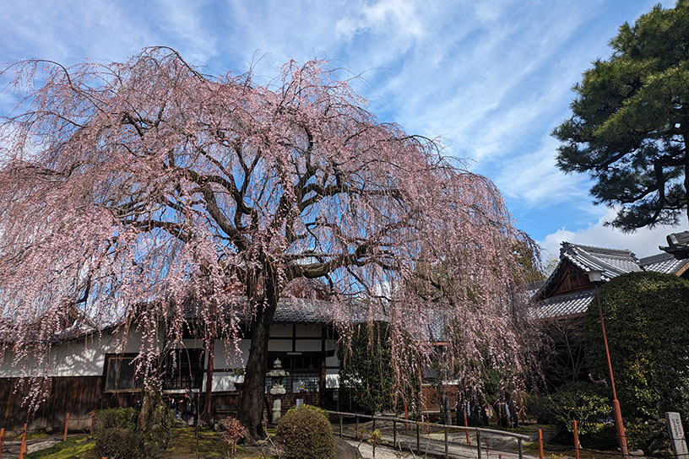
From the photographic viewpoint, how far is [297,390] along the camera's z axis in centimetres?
1402

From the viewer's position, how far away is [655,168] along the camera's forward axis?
47.5 ft

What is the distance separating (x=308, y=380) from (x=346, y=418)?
5.67 feet

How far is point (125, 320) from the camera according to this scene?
561 cm

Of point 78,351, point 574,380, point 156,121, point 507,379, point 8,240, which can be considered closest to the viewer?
point 8,240

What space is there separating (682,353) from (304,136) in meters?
8.76

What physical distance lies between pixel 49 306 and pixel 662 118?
588 inches

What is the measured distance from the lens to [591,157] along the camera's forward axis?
50.1ft

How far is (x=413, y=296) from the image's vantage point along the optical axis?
292 inches

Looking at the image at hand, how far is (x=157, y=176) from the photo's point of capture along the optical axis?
6164 millimetres

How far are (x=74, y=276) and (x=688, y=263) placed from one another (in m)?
17.3

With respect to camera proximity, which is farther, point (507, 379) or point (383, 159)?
point (507, 379)

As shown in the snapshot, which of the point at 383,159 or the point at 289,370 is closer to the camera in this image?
the point at 383,159

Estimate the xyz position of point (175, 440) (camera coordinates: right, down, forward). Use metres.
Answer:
(-3.52, 4.40, 9.23)

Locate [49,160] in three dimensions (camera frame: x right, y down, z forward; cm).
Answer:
(-474, -110, 713)

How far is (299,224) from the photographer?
7.23m

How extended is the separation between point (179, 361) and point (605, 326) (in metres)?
10.4

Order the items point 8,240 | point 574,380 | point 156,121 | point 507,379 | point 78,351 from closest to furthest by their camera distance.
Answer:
1. point 8,240
2. point 156,121
3. point 507,379
4. point 78,351
5. point 574,380

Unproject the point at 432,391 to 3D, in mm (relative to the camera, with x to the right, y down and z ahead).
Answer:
(3116, 5739, 15688)

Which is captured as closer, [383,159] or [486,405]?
[383,159]

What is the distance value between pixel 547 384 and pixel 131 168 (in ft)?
51.3

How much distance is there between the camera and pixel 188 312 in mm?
12086

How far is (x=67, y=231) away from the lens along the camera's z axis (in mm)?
5434
